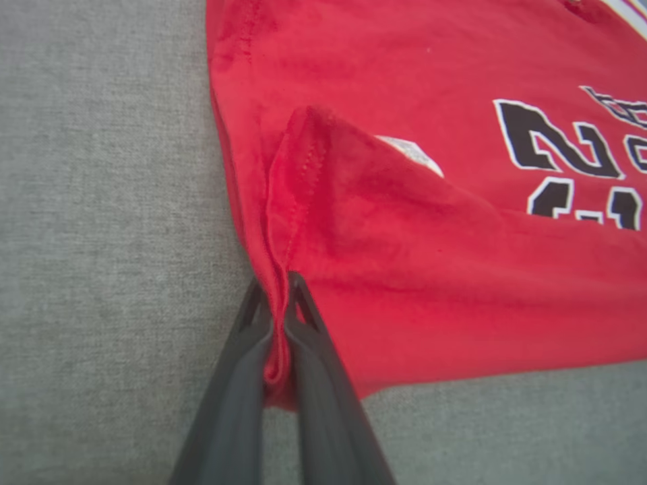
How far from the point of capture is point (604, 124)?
0.679ft

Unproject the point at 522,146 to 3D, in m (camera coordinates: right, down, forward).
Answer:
(0.098, -0.047, 0.175)

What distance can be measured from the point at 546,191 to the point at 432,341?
3.83 inches

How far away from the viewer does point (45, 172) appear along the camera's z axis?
0.326ft

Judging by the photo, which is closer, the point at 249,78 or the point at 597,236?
the point at 249,78

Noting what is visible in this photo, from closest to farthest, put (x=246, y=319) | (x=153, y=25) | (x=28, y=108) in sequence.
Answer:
(x=246, y=319), (x=28, y=108), (x=153, y=25)

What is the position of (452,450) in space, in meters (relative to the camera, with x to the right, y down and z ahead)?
(0.047, 0.077, 0.122)

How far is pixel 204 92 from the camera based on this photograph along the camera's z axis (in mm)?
128

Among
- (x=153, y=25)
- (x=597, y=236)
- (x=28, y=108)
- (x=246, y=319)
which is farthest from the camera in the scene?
(x=597, y=236)

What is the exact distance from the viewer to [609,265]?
0.167 meters

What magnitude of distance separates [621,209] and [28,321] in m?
0.263

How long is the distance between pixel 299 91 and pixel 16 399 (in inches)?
5.81

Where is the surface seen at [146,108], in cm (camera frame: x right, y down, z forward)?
(-6.6, -5.1, 11.8)

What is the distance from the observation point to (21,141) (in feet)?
0.327

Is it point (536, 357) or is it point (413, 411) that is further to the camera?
point (536, 357)

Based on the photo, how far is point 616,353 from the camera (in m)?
0.160

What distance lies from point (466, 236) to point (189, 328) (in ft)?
0.371

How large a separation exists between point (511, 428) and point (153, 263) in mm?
149

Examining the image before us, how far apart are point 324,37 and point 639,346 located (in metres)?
0.208

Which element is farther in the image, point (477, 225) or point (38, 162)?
point (477, 225)

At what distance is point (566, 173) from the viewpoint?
17.8 cm

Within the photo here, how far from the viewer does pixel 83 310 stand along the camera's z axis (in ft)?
0.301

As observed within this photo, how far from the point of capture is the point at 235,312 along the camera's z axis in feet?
0.351
